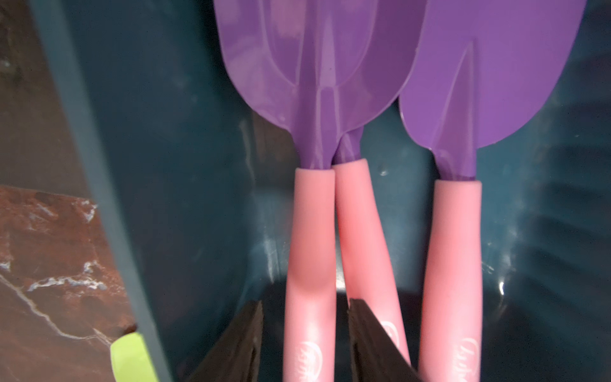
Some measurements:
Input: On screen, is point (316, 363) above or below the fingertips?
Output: Below.
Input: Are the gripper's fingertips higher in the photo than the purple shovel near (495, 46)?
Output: No.
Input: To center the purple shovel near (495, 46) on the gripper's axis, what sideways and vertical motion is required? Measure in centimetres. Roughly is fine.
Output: Right by 7 cm; up by 10 cm.
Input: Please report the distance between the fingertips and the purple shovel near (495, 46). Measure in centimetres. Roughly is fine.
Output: Approximately 12 cm.
